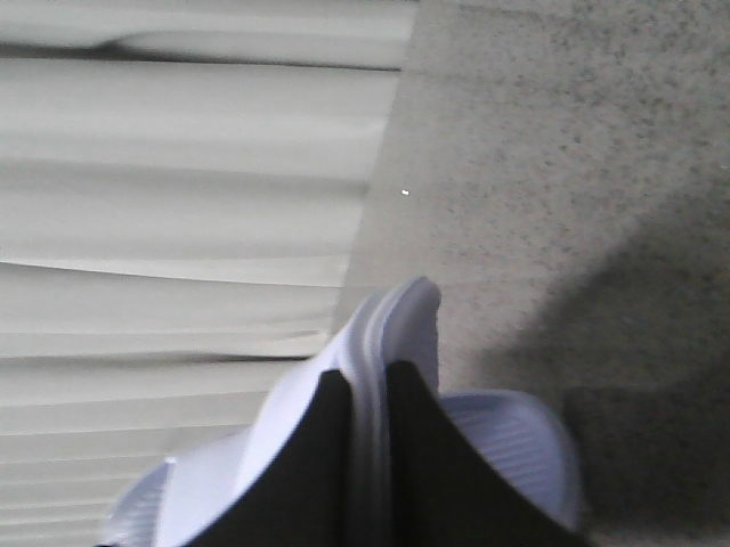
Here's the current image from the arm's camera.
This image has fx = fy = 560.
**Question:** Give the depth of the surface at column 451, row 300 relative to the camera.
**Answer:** 396 millimetres

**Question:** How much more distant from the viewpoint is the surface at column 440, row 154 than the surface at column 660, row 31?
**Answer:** 228 millimetres

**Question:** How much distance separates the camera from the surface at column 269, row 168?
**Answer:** 680 millimetres

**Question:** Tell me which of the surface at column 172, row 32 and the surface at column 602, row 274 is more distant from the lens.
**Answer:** the surface at column 172, row 32

